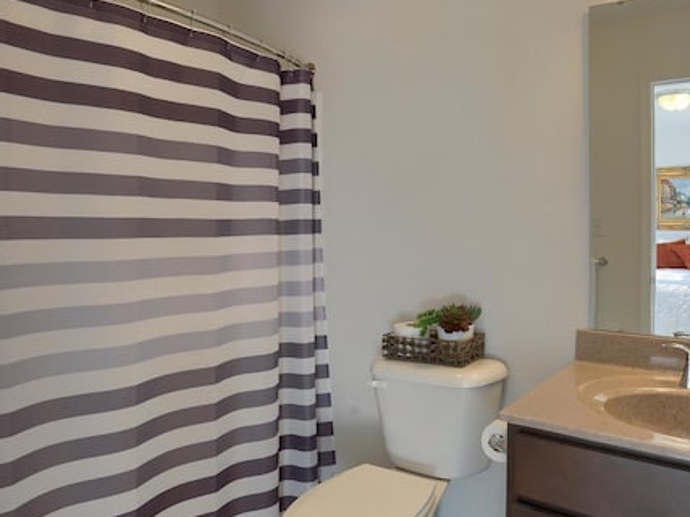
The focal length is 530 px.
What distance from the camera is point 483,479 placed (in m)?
1.85

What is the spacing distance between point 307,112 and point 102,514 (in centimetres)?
150

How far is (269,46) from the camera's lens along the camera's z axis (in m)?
2.15

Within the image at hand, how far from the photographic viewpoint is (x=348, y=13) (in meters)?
2.10

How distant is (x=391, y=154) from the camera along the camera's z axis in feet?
6.59

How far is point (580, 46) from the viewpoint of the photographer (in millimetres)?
1567

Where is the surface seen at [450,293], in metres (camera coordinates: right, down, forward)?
(0.39, 0.12, 1.90)

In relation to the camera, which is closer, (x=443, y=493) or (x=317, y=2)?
(x=443, y=493)

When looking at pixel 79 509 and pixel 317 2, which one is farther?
pixel 317 2

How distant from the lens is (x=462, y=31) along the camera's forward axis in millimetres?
1796

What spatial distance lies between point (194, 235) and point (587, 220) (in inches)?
49.8

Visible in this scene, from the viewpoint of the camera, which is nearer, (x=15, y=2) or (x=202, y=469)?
(x=15, y=2)

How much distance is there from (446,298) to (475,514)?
0.77 meters

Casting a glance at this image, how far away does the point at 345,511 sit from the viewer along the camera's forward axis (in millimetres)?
1502

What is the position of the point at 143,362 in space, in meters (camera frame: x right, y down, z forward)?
(-0.60, 0.31, 1.66)

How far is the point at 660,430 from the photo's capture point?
1308 millimetres

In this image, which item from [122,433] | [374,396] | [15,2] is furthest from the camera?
[374,396]

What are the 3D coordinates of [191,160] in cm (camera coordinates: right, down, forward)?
(-50, -32, 174)

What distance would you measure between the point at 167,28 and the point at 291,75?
1.77ft

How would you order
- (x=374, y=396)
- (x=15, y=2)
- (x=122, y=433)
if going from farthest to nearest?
(x=374, y=396), (x=122, y=433), (x=15, y=2)

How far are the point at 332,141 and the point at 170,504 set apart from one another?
142cm

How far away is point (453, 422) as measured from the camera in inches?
66.2

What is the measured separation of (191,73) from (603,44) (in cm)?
131
